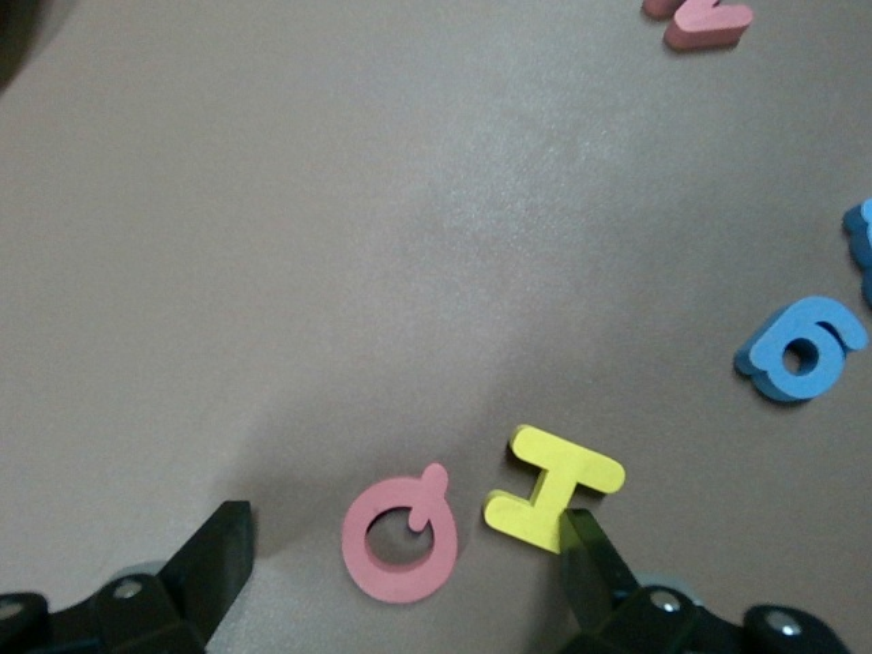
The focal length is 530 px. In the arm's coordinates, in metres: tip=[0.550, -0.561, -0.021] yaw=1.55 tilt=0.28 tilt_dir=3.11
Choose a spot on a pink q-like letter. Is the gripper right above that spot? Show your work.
Pink q-like letter: at (398, 585)
Spot straight below the gripper: (407, 532)
Error right in the picture ~ -0.001 m
Error up in the picture ~ -0.010 m
Picture right, in the arm's axes = (cos(yaw), sin(yaw)) = (cos(1.55), sin(1.55)) = (0.021, 1.000)
Picture up, in the arm's axes = (-sin(yaw), cos(yaw)) = (-1.000, 0.021)
Move = error right * picture right + error up * picture up = -0.001 * (0.021, 1.000) + (-0.010) * (-1.000, 0.021) = (0.010, -0.001) m
Goal = tip + move = (0.550, -0.561) + (0.010, -0.001) = (0.560, -0.562) m
Length of the move = sqrt(0.010**2 + (-0.001)**2) = 0.010 m
Lined up (within 0.02 m)? 0.010 < 0.02, so yes
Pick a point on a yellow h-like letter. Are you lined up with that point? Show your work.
Yellow h-like letter: at (567, 463)
Spot straight below the gripper: (407, 532)
Error right in the picture ~ 0.046 m
Error up in the picture ~ 0.021 m
Picture right, in the arm's axes = (cos(yaw), sin(yaw)) = (cos(1.55), sin(1.55)) = (0.021, 1.000)
Picture up, in the arm's axes = (-sin(yaw), cos(yaw)) = (-1.000, 0.021)
Move = error right * picture right + error up * picture up = 0.046 * (0.021, 1.000) + 0.021 * (-1.000, 0.021) = (-0.020, 0.046) m
Goal = tip + move = (0.550, -0.561) + (-0.020, 0.046) = (0.530, -0.515) m
Length of the move = sqrt((-0.020)**2 + 0.046**2) = 0.050 m
Lined up (within 0.02 m)? 0.050 >= 0.02, so no
